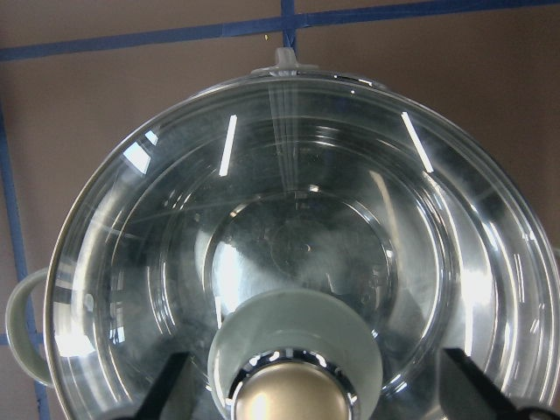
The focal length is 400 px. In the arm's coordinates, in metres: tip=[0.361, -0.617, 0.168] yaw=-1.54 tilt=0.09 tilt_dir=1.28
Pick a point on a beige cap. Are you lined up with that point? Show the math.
Beige cap: pixel (292, 395)
Going straight down, the gripper lands at: (312, 359)
Offset right in the picture ~ -0.006 m
Offset up in the picture ~ 0.001 m
Picture right, in the arm's axes = (cos(yaw), sin(yaw)) = (cos(-1.54), sin(-1.54)) = (0.031, -1.000)
Picture up, in the arm's axes = (-sin(yaw), cos(yaw)) = (1.000, 0.031)
Move = offset right * picture right + offset up * picture up = -0.006 * (0.031, -1.000) + 0.001 * (1.000, 0.031) = (0.001, 0.006) m
New position = tip + move = (0.361, -0.617) + (0.001, 0.006) = (0.362, -0.611) m
Length of the move = sqrt(0.001**2 + 0.006**2) = 0.006 m
Lined up (within 0.02 m)? 0.006 < 0.02, so yes
